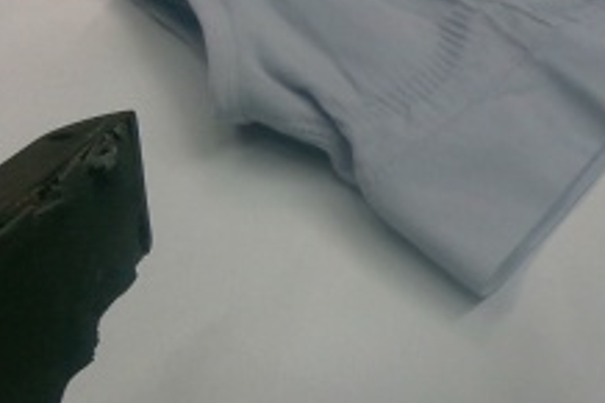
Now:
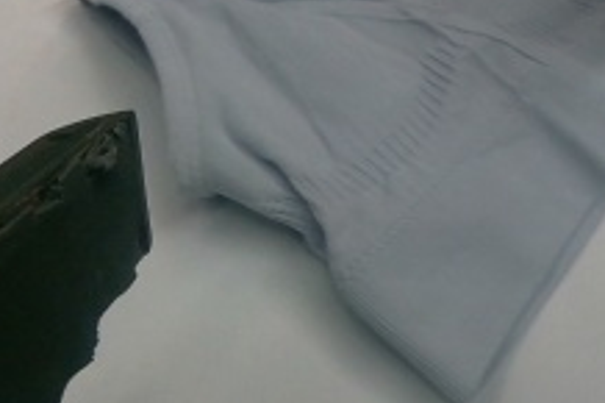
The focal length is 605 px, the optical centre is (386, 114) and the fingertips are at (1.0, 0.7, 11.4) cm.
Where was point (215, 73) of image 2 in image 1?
[251, 21]
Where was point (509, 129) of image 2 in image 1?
[521, 79]
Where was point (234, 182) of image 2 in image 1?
[268, 103]
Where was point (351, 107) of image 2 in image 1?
[375, 53]
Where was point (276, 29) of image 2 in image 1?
out of view
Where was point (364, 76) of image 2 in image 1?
[387, 31]
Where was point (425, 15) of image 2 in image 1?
out of view
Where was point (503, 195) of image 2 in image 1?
[517, 131]
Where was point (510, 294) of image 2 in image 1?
[524, 210]
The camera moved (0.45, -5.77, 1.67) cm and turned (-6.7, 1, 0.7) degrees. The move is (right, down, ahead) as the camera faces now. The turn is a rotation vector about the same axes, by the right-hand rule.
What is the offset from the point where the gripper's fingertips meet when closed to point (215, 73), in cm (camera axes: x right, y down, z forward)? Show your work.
Match in image 1: (251, 21)
Lens distortion: small
Without the rotation = (251, 21) rotated by (6.7, -1, -0.7) degrees = (235, -52)
Shift in y = -52 - 73 = -125 px
Pixels from centre = -52 - 114 = -166 px
Depth = (focal length · move down - pixels from centre · move ahead) / shift = (605 · (-5.77) - (-166) · 1.67) / (-125) = (-3490.85 - (-277.22)) / (-125) = -3213.63 / (-125) = 25.7 cm
Right of the camera = (x - centre x) · depth / focal length = (215 - 386) · 25.7 / 605 = -7.3 cm
Down from the camera = (y - centre y) · depth / focal length = (73 - 114) · 25.7 / 605 = -1.7 cm
Offset = (right, down, depth) - fingertips = (-7.3, -1.7, 25.7) - (1.0, 0.7, 11.4) = (-8.3, -2.4, 14.3) cm
If I closed now, would that point be between the fingertips? no
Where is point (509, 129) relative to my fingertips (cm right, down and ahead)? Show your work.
Match in image 1: (521, 79)
Lens distortion: small
Without the rotation = (521, 79) rotated by (6.7, -1, -0.7) degrees = (511, 6)
Shift in y = 6 - 129 = -123 px
Pixels from centre = 6 - 114 = -108 px
Depth = (focal length · move down - pixels from centre · move ahead) / shift = (605 · (-5.77) - (-108) · 1.67) / (-123) = (-3490.85 - (-180.36)) / (-123) = -3310.49 / (-123) = 26.9 cm
Right of the camera = (x - centre x) · depth / focal length = (509 - 386) · 26.9 / 605 = 5.5 cm
Down from the camera = (y - centre y) · depth / focal length = (129 - 114) · 26.9 / 605 = 0.7 cm
Offset = (right, down, depth) - fingertips = (5.5, 0.7, 26.9) - (1.0, 0.7, 11.4) = (4.5, 0.0, 15.5) cm
If I closed now, would that point be between the fingertips? no
